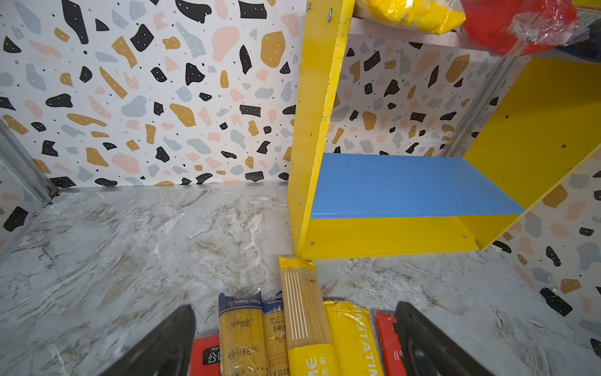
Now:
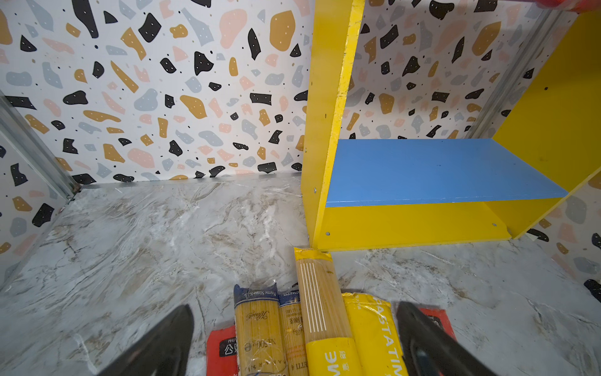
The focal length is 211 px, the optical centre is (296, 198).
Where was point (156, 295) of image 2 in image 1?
[138, 303]
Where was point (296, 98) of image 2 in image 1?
[284, 111]
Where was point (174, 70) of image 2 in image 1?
[164, 79]
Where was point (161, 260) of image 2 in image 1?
[144, 268]
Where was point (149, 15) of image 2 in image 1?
[142, 26]
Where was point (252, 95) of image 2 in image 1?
[241, 107]
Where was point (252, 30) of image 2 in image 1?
[243, 47]
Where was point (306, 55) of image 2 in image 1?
[295, 72]
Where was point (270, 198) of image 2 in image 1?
[256, 207]
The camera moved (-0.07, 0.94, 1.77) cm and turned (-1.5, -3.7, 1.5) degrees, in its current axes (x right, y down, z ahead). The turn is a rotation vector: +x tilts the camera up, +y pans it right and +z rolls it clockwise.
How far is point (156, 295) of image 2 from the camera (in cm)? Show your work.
Match in image 1: (138, 303)
Lens distortion: small, but non-square pixels can throw off triangulation
Depth ≈ 38.3 cm
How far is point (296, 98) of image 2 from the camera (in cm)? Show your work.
Match in image 1: (284, 111)
Lens distortion: small
Without the rotation = (284, 111) rotated by (1.5, 3.7, -1.5) degrees = (295, 105)
Parallax in y = 105 - 98 = 7 px, too small to triangulate
Depth ≈ 53.6 cm
